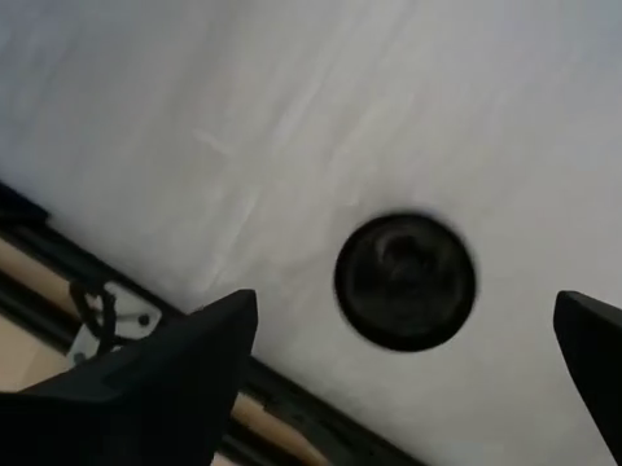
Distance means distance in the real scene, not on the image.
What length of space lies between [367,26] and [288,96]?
0.077m

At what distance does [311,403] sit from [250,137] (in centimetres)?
21.7

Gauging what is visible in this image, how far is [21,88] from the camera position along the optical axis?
0.359m

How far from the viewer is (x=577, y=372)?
0.289 feet

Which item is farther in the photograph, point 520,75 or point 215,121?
point 215,121

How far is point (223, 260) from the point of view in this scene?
348mm

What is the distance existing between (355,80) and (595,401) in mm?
276

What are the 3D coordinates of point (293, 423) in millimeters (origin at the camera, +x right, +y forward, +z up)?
(-13, 331, -151)

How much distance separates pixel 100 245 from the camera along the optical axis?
364 millimetres

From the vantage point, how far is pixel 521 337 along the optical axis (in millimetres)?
313

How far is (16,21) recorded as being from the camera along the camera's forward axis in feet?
1.158

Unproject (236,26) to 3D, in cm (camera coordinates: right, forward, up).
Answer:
(-5.5, 32.4, 15.6)

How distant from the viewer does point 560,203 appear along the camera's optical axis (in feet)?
0.974

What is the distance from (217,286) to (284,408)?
0.111m

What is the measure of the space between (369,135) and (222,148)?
116 mm

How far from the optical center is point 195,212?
34.7 centimetres

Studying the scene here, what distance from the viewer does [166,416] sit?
0.071 metres

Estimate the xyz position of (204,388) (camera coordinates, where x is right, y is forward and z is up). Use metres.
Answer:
(-0.021, 0.083, -0.030)

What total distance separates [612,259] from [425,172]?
6.15 inches

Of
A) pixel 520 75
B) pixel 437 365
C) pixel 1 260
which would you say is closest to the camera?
pixel 520 75

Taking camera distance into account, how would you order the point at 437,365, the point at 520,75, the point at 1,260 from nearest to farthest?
the point at 520,75
the point at 437,365
the point at 1,260

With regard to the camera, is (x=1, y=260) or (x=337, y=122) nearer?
(x=337, y=122)
